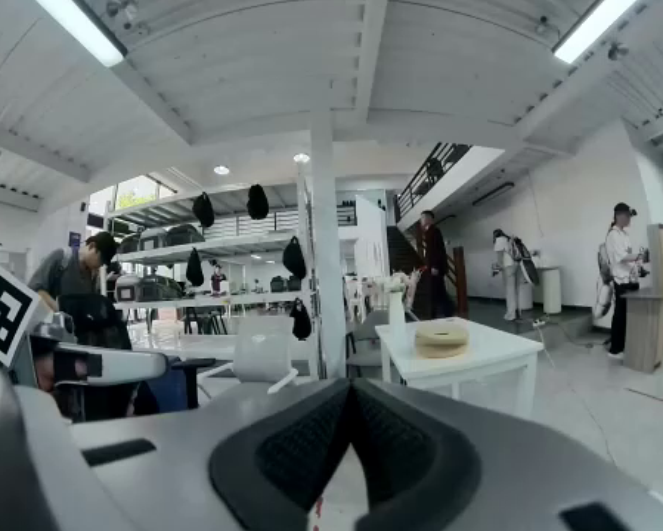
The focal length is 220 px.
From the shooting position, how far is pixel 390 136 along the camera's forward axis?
216.0cm

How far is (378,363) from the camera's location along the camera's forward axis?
156.5 cm

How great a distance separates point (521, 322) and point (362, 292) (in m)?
2.596

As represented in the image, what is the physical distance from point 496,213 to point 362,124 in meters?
3.564

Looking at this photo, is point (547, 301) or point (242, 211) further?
point (547, 301)

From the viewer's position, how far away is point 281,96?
72.71 inches

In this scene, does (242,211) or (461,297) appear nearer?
(242,211)

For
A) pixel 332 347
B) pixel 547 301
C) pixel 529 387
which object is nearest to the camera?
pixel 529 387

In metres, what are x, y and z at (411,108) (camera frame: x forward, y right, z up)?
(2.009, 0.817, 1.691)

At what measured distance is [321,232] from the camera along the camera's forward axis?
1980 mm

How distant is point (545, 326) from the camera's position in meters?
2.032

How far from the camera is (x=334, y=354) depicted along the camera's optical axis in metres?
1.880

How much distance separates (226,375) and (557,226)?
496.9 centimetres

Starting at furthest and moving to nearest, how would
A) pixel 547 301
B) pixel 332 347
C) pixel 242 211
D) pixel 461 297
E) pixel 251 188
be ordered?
pixel 461 297, pixel 547 301, pixel 242 211, pixel 332 347, pixel 251 188

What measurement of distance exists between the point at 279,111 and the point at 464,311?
4.170 meters

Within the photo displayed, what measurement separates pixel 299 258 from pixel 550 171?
404.3cm

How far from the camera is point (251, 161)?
14.842ft

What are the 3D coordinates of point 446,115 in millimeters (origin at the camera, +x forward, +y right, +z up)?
(2047, 1258, 1707)

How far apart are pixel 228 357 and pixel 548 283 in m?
4.131

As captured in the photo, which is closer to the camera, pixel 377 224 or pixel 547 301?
pixel 547 301

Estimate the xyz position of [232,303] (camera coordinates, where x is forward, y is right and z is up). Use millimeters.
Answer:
(1508, -701, -262)

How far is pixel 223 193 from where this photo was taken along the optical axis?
161.9 centimetres

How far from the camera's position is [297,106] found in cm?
200.5
